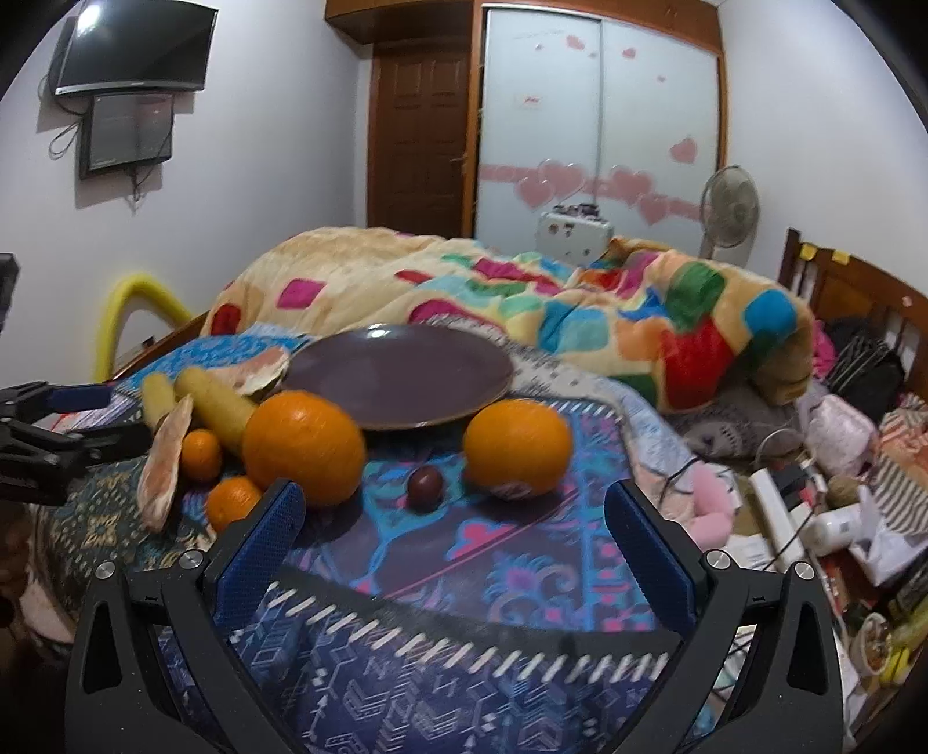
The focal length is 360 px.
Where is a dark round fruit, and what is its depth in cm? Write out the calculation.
Position in the image: (427, 482)
Opposite edges: (406, 488), (443, 488)
Size in the image = 443 - 406 = 37 px
Physical size ~ 2.0 cm
Depth = focal length * physical size / size in the image = 360 * 2.0 / 37 = 19.5 cm
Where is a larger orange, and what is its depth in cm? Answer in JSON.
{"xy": [301, 438], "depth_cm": 14.7}
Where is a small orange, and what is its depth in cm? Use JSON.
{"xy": [233, 498], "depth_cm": 13.8}
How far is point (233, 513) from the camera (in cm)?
13.4
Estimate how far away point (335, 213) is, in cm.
230.7
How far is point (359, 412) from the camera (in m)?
0.251
